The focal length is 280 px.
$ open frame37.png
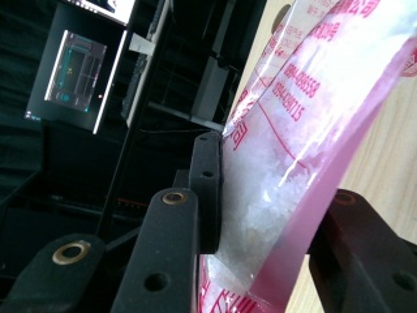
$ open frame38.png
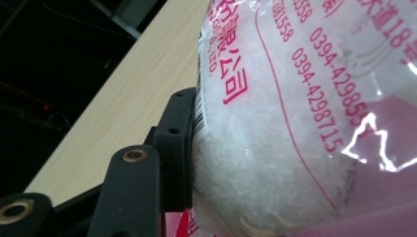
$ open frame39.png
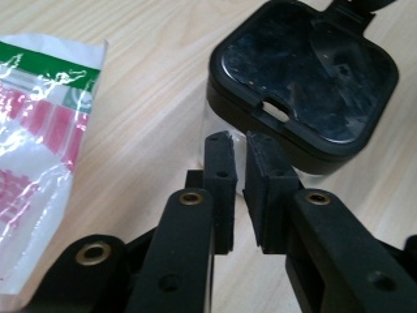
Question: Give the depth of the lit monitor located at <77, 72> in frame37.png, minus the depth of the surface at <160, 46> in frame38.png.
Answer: 1.19 meters

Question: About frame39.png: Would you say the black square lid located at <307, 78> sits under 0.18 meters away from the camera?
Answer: yes

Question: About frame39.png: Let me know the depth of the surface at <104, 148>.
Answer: roughly 0.19 meters

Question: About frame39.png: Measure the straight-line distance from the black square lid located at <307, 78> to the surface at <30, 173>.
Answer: roughly 0.13 meters

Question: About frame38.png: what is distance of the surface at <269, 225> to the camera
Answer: roughly 0.06 meters

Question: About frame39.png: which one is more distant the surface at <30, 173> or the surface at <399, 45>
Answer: the surface at <399, 45>

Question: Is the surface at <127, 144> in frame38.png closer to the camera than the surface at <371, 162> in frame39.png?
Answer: no

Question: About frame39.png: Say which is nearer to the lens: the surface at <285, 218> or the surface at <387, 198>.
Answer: the surface at <285, 218>

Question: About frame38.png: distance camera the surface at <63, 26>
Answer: roughly 1.42 meters

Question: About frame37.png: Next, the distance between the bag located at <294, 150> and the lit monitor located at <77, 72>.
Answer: roughly 1.75 meters

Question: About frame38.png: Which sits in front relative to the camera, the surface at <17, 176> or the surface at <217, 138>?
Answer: the surface at <217, 138>

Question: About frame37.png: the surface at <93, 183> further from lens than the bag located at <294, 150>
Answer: yes

